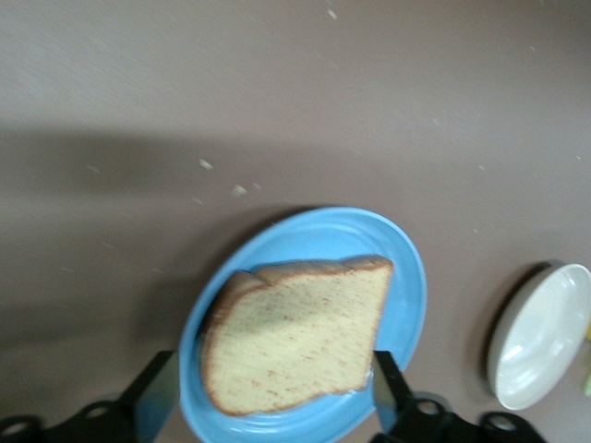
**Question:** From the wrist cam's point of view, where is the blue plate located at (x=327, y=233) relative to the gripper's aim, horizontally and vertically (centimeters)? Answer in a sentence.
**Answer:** The move is 3.0 cm to the right and 4.9 cm up.

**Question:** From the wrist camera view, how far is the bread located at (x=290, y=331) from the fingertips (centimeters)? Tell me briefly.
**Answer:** The fingertips are 7.6 cm from the bread located at (x=290, y=331).

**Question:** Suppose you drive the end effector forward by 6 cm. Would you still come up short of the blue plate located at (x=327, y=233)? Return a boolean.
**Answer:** True

